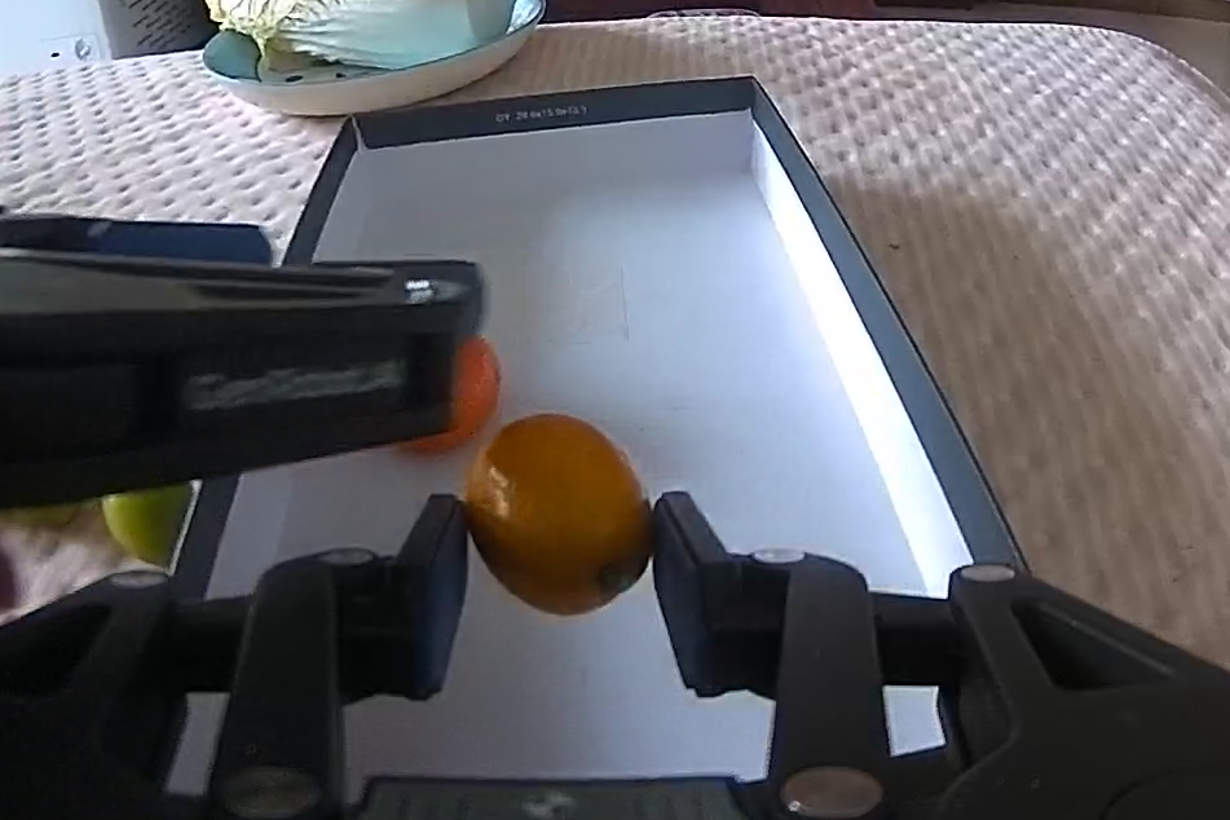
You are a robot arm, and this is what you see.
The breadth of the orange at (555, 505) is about 0.026 meters.
